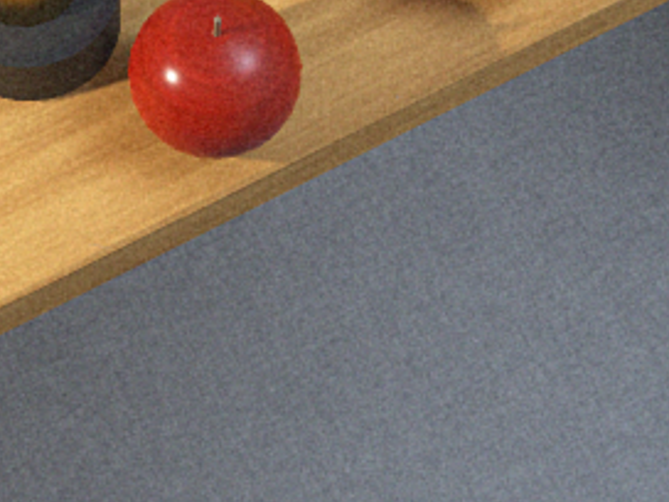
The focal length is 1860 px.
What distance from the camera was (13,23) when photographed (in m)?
0.670

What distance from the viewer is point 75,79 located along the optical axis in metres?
0.691

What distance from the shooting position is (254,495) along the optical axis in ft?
5.033

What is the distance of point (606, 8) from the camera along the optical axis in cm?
73.8

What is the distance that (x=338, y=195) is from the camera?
5.391 ft

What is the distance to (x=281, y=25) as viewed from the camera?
66.6 cm

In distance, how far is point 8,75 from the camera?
0.676 meters

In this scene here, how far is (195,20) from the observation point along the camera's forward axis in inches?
25.70
